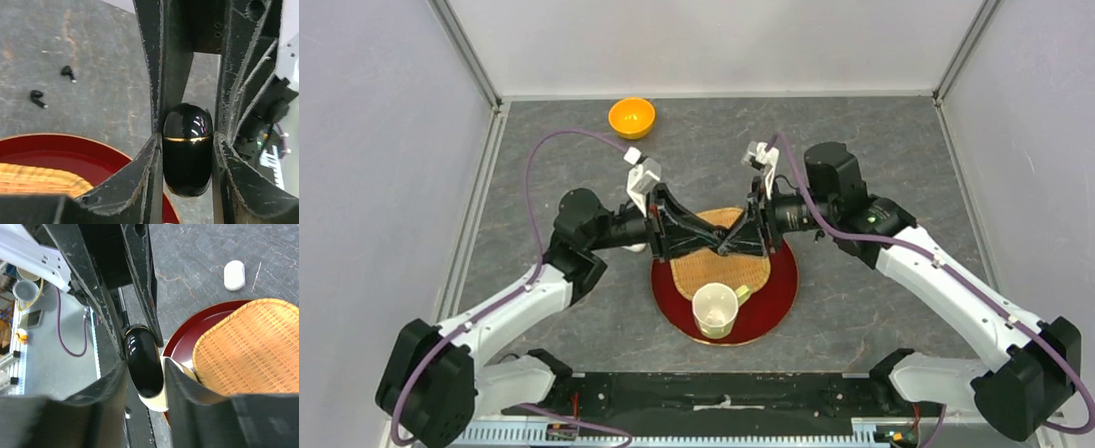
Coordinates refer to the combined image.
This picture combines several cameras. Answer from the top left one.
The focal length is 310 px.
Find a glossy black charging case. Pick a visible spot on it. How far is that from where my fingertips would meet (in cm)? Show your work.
Where the fingertips would meet: at (189, 140), depth: about 14.9 cm
Glossy black charging case: at (188, 148), depth: about 13.3 cm
Forward = object depth - fingertip depth = 13.3 - 14.9 = -1.6 cm
Right of the fingertips: about 0.0 cm
Down from the fingertips: about 0.1 cm
Distance = sqrt(forward^2 + right^2 + down^2) = sqrt((-1.6)^2 + 0.0^2 + 0.1^2) = 1.6 cm
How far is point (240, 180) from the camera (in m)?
0.092
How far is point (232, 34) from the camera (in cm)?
13.9
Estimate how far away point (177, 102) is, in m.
0.180
